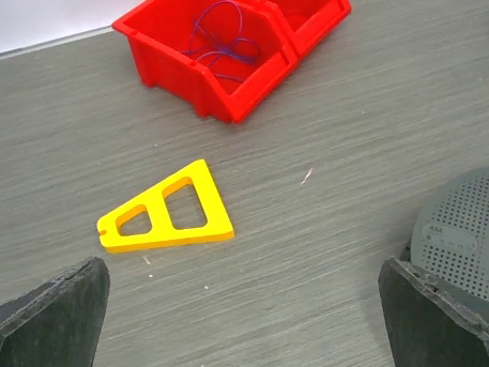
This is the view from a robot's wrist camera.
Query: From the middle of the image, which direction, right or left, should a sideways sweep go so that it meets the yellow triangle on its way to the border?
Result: left
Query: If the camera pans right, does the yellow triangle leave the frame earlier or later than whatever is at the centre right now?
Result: earlier
